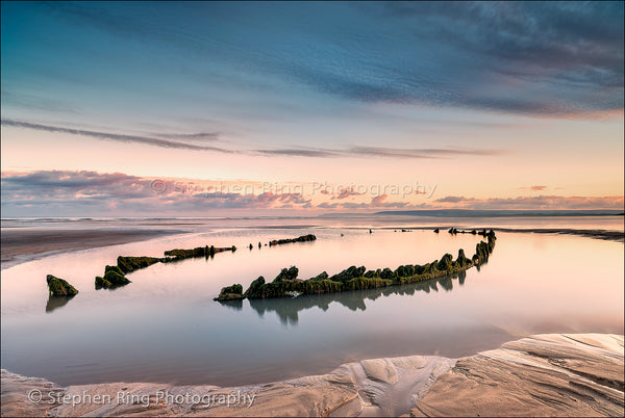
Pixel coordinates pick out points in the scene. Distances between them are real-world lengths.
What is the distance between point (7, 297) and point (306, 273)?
11729 mm

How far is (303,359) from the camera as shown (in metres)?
7.02

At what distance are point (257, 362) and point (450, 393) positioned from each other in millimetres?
3821

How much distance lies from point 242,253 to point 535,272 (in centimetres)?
1833

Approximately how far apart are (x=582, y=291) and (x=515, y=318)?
5460 millimetres

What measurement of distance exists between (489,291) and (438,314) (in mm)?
4234

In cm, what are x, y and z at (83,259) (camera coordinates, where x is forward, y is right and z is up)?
(2020, -1458, -322)

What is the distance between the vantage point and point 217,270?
56.4 ft

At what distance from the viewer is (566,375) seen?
5.89 metres

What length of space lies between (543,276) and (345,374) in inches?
558

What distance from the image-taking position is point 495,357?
6898 millimetres

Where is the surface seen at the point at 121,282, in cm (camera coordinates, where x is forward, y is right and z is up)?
(1417, -855, -329)

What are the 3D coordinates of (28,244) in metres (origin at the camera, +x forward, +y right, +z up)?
(27.92, -25.02, -3.17)

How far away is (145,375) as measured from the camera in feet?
20.7

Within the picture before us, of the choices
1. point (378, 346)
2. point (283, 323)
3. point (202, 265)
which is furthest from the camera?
point (202, 265)

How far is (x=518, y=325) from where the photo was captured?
902 cm

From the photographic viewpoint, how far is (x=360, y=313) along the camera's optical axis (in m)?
10.3

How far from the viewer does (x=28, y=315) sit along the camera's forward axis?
9703 millimetres

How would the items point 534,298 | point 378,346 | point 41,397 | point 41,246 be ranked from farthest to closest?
point 41,246, point 534,298, point 378,346, point 41,397

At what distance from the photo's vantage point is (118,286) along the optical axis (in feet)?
45.3

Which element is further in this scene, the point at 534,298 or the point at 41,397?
the point at 534,298

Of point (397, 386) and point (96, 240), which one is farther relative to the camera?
point (96, 240)

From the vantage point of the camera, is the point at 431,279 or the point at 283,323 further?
the point at 431,279
